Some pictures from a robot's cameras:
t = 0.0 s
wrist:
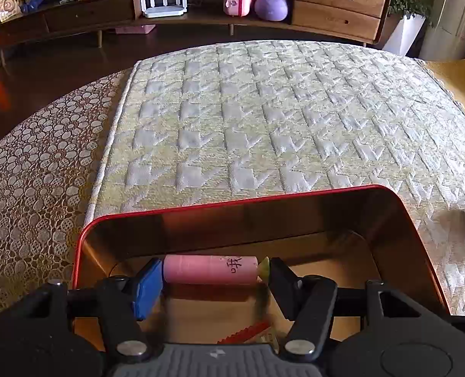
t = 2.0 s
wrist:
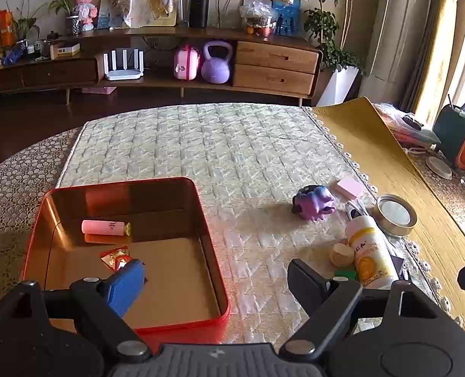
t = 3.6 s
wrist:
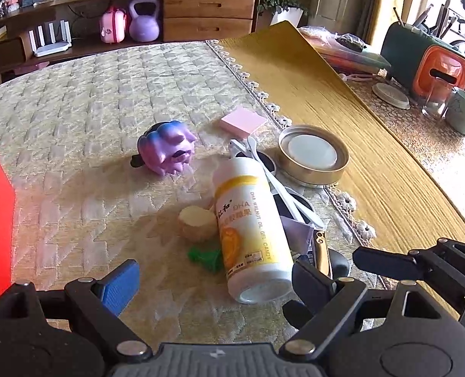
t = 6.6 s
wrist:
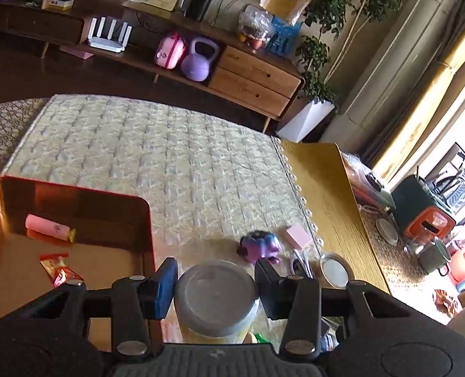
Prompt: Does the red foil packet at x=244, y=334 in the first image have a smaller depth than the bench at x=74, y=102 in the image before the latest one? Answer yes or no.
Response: Yes

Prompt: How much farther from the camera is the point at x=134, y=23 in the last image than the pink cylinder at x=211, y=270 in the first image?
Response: 144.2cm

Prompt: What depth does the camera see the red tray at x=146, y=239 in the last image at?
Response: 28.6cm

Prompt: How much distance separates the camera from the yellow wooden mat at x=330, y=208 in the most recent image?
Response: 61.4cm

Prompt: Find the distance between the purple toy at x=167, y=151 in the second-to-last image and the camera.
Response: 24.0cm

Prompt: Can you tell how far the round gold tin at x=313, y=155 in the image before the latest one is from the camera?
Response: 28.1cm

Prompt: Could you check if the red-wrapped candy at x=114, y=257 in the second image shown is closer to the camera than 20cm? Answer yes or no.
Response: No

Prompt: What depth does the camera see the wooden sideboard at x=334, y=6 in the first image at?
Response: 120.4cm

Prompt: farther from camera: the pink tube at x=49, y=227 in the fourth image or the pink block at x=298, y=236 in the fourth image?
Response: The pink block

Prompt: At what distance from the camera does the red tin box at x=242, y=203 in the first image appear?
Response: 14.5cm

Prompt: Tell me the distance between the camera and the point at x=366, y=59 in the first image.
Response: 41.1cm

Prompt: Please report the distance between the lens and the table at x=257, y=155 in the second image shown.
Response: 50.6cm

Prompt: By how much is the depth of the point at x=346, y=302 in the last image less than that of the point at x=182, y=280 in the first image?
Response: 5.7cm

